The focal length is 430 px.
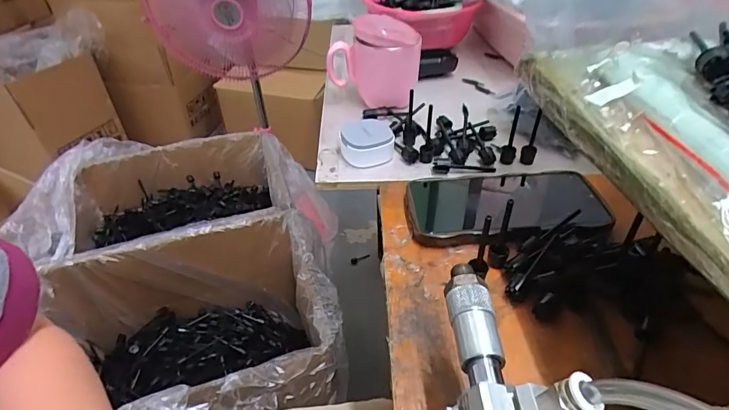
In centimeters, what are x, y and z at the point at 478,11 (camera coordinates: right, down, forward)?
(16.9, -28.7, 64.2)

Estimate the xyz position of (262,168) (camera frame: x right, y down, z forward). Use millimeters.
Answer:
(-246, -88, 1044)

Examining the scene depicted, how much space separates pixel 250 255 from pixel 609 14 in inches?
26.49

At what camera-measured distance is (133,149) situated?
1.012 metres

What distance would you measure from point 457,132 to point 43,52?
173.7 centimetres

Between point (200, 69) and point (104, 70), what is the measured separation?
0.904 metres

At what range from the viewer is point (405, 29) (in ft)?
1.558

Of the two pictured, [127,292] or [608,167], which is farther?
[127,292]

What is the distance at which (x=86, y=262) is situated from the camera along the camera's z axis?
0.722 metres

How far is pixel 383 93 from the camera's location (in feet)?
1.866

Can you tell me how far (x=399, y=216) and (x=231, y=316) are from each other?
0.606 meters

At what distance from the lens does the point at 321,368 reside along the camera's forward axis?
0.573 m

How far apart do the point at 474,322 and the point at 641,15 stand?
1.593 ft

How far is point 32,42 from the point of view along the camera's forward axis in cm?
160.9

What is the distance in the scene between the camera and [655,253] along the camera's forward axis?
1.047 feet

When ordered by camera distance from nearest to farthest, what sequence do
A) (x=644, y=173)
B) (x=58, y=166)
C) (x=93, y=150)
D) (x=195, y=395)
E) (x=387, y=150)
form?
1. (x=644, y=173)
2. (x=387, y=150)
3. (x=195, y=395)
4. (x=58, y=166)
5. (x=93, y=150)

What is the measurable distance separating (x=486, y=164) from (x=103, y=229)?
0.920 meters

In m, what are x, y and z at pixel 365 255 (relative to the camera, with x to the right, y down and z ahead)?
(0.003, 0.154, 1.309)

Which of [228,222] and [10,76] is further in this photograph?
[10,76]

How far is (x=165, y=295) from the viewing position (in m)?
0.814

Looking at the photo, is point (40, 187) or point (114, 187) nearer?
point (40, 187)

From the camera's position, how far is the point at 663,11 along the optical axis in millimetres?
520

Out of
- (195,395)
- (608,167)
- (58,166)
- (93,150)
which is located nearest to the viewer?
(608,167)
